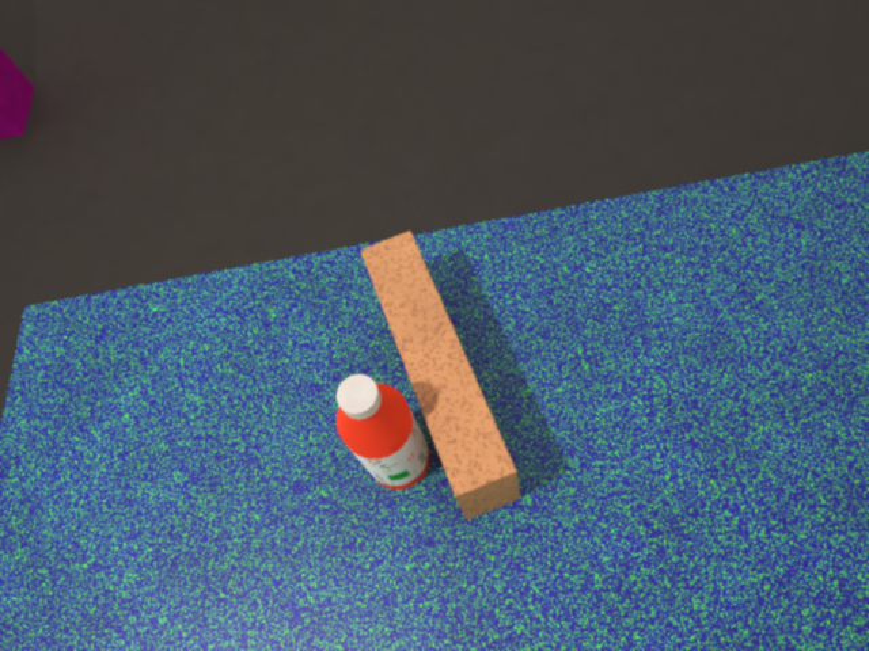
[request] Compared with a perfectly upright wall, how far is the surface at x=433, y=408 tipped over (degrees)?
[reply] 90 degrees.
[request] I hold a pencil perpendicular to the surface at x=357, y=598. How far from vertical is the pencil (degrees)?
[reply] 0 degrees.
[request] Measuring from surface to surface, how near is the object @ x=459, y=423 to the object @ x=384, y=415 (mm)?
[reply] 8 mm.
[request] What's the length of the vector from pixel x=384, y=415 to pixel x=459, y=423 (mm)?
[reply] 70 mm.
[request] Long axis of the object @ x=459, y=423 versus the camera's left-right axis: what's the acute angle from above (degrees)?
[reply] 70 degrees.
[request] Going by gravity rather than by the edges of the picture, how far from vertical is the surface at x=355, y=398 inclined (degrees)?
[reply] 90 degrees.
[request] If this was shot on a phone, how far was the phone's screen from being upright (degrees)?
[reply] 61 degrees.
